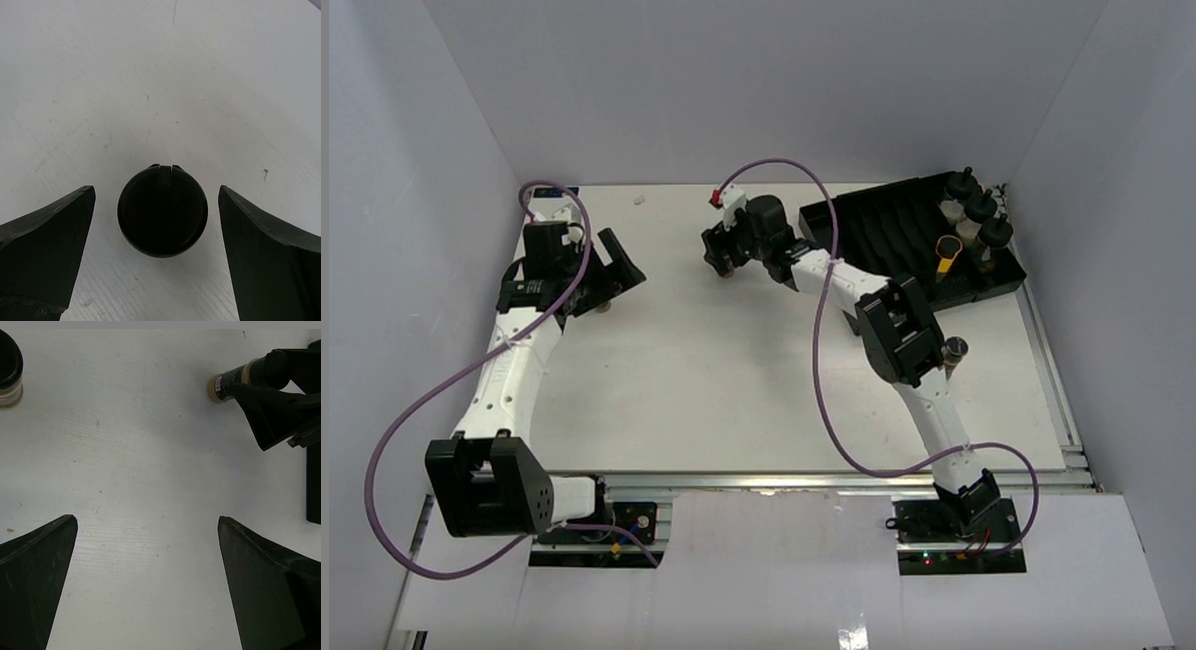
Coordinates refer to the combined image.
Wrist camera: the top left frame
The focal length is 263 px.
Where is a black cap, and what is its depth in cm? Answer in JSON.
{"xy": [162, 212], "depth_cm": 11.3}
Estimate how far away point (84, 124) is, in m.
0.237
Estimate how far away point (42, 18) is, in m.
0.267
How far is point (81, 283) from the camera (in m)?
0.202
